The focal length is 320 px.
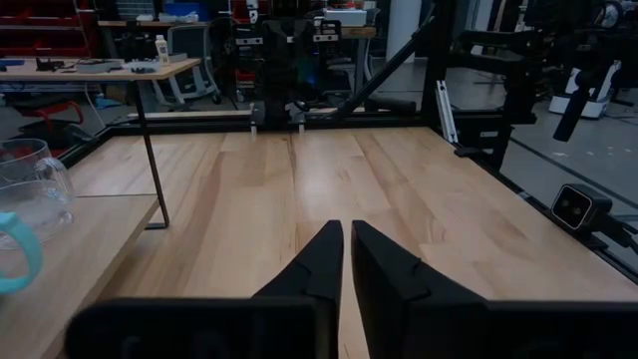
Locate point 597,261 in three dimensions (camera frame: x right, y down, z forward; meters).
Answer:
(0.312, 0.089, 0.361)

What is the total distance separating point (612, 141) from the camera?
289.7 cm

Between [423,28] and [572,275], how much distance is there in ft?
1.799

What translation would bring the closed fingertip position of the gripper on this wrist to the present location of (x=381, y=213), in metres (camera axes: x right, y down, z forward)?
(0.071, 0.024, 0.330)

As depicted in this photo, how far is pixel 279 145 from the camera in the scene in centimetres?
67.0

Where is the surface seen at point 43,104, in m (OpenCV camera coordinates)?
(-2.635, -0.742, 3.024)

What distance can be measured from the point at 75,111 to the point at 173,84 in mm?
1281

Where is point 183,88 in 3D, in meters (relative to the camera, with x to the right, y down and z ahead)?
(-1.288, -0.883, 3.010)

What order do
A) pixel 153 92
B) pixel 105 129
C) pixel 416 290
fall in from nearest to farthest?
pixel 416 290
pixel 105 129
pixel 153 92

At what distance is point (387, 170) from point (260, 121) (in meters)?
0.326

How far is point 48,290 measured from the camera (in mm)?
250

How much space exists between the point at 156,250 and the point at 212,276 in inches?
3.34

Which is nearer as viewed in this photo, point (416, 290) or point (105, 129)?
point (416, 290)

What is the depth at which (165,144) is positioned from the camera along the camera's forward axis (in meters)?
0.666

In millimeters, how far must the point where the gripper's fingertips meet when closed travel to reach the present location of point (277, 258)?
261

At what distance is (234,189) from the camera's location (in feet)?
1.619

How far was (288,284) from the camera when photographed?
2.49 inches

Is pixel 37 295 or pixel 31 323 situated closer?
pixel 31 323

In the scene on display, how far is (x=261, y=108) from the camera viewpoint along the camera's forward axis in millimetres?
767

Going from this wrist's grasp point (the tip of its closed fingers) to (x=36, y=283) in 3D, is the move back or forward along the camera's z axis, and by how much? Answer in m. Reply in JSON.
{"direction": "forward", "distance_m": 0.146}

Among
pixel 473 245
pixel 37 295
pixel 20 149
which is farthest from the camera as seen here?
pixel 473 245

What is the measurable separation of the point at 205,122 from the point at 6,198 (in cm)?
51.0

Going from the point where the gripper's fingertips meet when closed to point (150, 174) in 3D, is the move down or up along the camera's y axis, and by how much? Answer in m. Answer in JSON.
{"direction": "up", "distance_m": 0.033}

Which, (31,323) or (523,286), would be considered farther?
(523,286)

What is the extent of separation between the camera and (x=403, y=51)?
2.314ft

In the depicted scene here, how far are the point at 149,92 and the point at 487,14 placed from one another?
4294mm

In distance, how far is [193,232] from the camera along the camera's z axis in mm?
394
